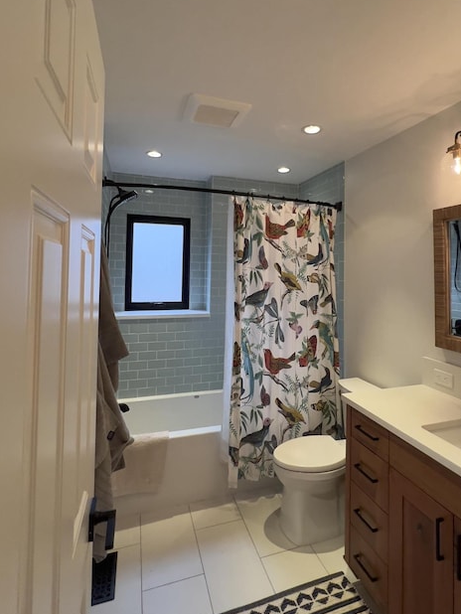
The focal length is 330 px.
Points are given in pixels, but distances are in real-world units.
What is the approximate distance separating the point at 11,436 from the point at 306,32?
1.45 m

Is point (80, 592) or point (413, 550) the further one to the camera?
point (413, 550)

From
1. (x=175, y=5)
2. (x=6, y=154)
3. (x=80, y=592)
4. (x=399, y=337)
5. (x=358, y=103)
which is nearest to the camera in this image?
(x=6, y=154)

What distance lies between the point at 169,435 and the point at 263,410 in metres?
0.62

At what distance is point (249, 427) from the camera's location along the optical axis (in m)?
2.23

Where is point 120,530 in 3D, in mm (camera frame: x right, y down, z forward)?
(-626, 1271, 2156)

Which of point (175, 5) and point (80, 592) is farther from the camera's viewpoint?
point (175, 5)

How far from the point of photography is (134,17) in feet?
3.54

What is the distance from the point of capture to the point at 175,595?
68.3 inches

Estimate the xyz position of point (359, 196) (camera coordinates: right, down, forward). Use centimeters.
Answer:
(94, -81, 224)

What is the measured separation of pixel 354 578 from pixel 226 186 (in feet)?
9.39

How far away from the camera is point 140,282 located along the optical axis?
331 centimetres

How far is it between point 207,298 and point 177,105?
1.90 m

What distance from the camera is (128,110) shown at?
1.76 m

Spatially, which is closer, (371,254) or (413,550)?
(413,550)

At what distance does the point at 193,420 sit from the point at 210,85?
262cm

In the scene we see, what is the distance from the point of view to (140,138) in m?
2.15

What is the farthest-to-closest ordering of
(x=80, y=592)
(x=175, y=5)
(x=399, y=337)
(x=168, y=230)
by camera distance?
(x=168, y=230), (x=399, y=337), (x=175, y=5), (x=80, y=592)

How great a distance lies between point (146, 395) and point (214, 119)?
7.87 ft

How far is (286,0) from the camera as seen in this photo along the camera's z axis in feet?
3.13

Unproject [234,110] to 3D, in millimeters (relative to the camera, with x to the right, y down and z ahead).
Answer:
(26, -1081, 1678)

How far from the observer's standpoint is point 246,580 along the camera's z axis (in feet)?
5.85

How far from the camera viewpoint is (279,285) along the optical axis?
2.20m
